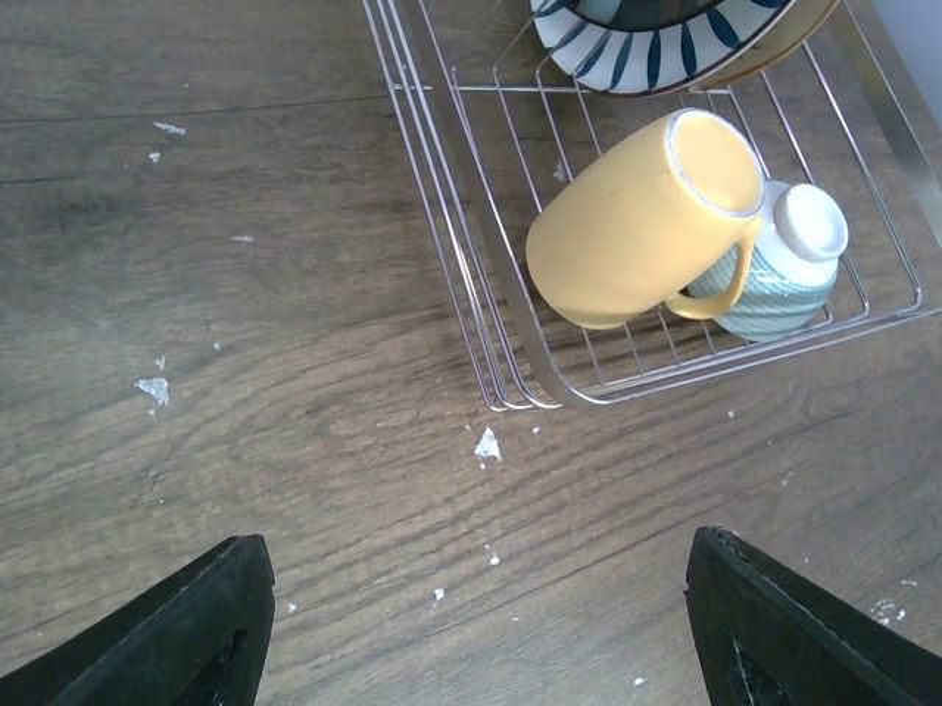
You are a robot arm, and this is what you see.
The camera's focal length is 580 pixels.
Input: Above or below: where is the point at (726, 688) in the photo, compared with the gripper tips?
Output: The point at (726, 688) appears below the gripper tips in the photo.
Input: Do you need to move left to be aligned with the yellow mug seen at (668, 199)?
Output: no
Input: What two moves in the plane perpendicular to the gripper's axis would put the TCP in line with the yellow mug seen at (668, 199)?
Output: Go 7.9 centimeters to the right and 3.1 centimeters up.
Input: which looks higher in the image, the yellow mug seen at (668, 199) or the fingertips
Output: The yellow mug seen at (668, 199) is higher in the image.
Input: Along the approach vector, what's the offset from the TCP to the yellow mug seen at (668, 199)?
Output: 17.4 centimeters in the pointing direction.
